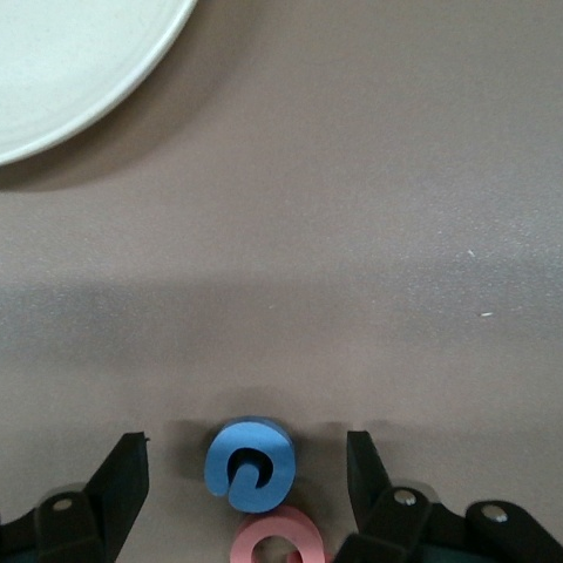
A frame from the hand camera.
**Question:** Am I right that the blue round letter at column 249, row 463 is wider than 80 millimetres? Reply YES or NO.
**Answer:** NO.

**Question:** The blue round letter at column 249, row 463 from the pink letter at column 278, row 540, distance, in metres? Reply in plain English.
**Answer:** Straight-line distance, the blue round letter at column 249, row 463 to the pink letter at column 278, row 540: 0.032 metres.

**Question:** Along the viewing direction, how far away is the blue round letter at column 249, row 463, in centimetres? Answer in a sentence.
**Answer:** The depth of the blue round letter at column 249, row 463 is 15.9 centimetres.

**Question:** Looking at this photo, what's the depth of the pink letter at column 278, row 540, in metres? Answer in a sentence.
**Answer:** The range from the camera to the pink letter at column 278, row 540 is 0.164 metres.

